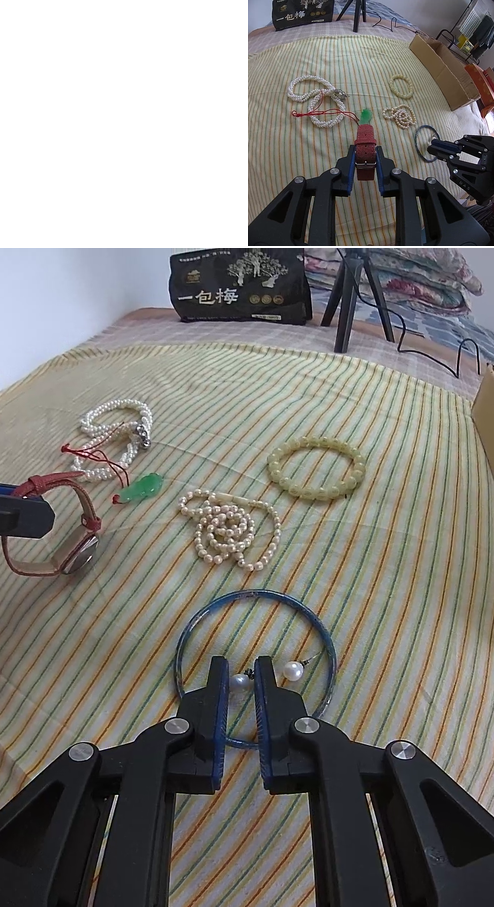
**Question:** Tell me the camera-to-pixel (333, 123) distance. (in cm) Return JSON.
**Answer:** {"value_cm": 15.7}

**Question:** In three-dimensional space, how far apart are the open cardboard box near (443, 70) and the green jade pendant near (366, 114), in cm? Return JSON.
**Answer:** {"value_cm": 23.5}

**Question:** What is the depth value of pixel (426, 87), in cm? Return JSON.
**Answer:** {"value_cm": 25.1}

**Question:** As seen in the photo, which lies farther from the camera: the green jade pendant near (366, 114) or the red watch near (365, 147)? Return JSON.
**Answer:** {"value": "green jade pendant"}

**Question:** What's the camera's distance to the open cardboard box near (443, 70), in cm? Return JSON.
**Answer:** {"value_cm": 23.4}

